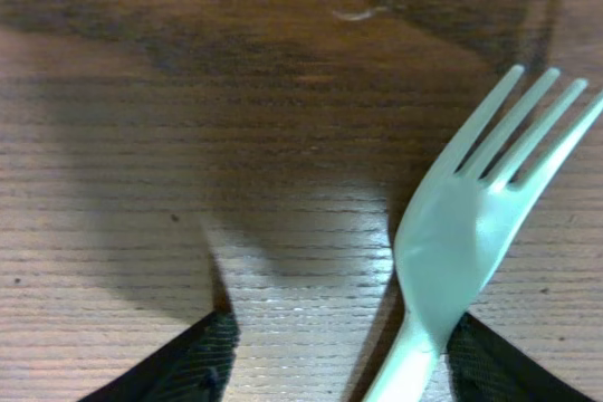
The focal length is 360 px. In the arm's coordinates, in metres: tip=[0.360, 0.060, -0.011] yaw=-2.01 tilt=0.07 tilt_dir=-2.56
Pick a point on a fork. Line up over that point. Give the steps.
Fork: pixel (478, 212)
Where the gripper would land: (331, 323)
Gap right in the picture ~ 0.032 m
Gap up in the picture ~ 0.036 m
Picture right, in the arm's axes = (cos(yaw), sin(yaw)) = (cos(-2.01), sin(-2.01)) = (-0.425, -0.905)
Picture up, in the arm's axes = (-sin(yaw), cos(yaw)) = (0.905, -0.425)
Move = gap right * picture right + gap up * picture up = 0.032 * (-0.425, -0.905) + 0.036 * (0.905, -0.425) = (0.019, -0.044) m
New position = tip + move = (0.360, 0.060) + (0.019, -0.044) = (0.379, 0.016) m
Length of the move = sqrt(0.019**2 + (-0.044)**2) = 0.048 m
Lined up before the move (within 0.02 m)? 0.048 >= 0.02, so no
